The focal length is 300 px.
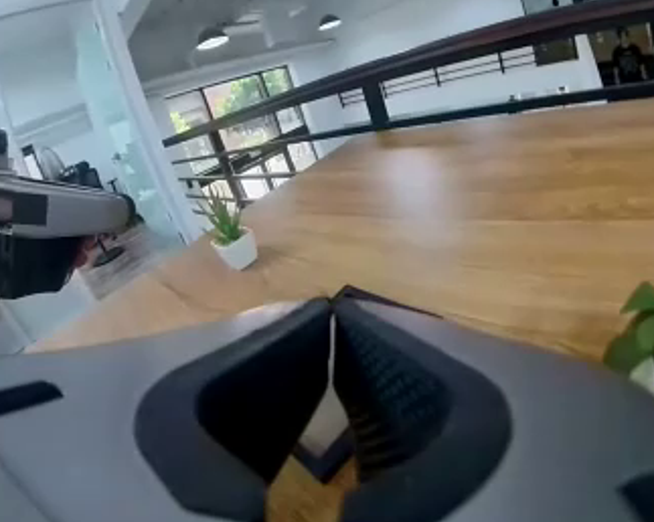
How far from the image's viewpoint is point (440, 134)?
658mm

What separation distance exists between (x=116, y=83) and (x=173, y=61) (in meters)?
2.66

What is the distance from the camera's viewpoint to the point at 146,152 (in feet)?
6.87

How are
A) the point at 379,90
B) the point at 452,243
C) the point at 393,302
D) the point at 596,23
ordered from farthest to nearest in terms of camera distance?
1. the point at 379,90
2. the point at 596,23
3. the point at 452,243
4. the point at 393,302

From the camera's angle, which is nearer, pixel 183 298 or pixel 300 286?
pixel 300 286

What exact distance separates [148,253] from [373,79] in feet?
9.60

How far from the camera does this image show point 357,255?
1.286 ft

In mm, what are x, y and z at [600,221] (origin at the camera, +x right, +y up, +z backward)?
(289, 19, -264)

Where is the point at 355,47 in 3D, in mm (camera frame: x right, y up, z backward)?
(583, 4211, -5062)

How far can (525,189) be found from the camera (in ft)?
1.20

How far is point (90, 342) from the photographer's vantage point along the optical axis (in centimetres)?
40.2

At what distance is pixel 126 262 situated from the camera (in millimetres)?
2970

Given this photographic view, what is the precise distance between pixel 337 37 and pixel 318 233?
20.868 ft

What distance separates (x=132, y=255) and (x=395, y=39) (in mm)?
5635

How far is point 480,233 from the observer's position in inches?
13.19

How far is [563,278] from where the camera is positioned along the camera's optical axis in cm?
24.2

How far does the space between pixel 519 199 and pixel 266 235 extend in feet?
1.29

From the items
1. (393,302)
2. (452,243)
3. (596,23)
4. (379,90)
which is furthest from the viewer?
(379,90)

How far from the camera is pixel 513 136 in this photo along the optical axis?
50.6 centimetres

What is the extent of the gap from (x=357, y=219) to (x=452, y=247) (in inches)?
6.68

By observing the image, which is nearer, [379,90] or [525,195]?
[525,195]

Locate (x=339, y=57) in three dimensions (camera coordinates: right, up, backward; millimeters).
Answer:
(249, 4099, -5271)

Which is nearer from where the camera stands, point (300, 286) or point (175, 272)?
point (300, 286)
